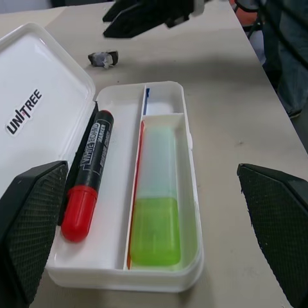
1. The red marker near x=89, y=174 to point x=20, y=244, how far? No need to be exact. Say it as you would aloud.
ten centimetres
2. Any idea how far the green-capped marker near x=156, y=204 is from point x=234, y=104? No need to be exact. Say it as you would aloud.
fourteen centimetres
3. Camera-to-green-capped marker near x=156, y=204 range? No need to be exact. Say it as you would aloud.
fifteen centimetres
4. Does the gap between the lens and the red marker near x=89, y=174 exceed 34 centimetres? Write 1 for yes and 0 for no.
0
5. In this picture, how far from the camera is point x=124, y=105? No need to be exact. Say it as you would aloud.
twenty-four centimetres
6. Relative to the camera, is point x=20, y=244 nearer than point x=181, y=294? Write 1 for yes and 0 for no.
1
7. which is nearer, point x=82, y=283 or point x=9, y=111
point x=82, y=283
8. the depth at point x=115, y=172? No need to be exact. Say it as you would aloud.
eighteen centimetres
